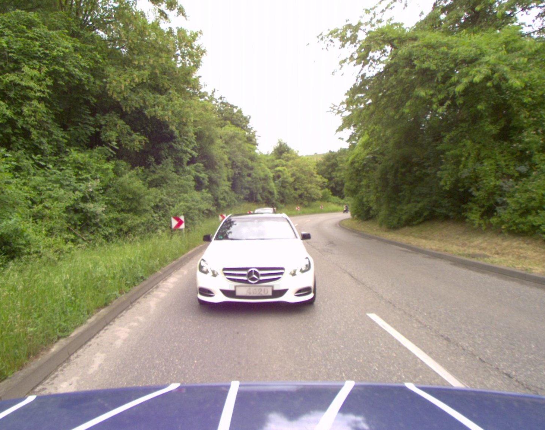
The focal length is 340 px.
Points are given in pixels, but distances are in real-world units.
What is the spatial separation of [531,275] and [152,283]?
25.2 feet

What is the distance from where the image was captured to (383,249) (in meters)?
13.4

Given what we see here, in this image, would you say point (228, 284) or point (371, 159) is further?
point (371, 159)

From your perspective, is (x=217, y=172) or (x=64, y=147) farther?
(x=217, y=172)

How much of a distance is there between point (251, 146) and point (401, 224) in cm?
2529

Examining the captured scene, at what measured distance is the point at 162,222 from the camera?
44.7 ft

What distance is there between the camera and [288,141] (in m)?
63.3

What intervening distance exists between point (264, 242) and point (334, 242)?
9.37 metres

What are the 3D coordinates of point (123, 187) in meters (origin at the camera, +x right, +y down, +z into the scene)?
(-5.25, -0.95, 11.30)

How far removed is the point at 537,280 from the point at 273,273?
545 centimetres

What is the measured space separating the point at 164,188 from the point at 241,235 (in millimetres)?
8133

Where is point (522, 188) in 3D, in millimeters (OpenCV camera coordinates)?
(6917, -737, 10411)

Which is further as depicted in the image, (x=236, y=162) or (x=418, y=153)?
(x=236, y=162)

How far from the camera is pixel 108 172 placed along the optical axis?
11.3 metres

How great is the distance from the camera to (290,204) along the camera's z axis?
2169 inches

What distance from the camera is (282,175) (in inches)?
2004

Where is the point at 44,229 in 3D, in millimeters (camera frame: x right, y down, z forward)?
(-5428, 334, 7459)

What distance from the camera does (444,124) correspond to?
14.8 metres

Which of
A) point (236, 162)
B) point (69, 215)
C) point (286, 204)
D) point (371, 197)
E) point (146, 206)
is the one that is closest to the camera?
point (69, 215)

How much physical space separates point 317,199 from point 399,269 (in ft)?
202

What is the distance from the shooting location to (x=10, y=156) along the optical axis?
7.91 m

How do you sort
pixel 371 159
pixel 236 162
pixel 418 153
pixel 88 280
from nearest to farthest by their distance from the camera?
pixel 88 280, pixel 418 153, pixel 371 159, pixel 236 162

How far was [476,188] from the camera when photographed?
37.5 feet
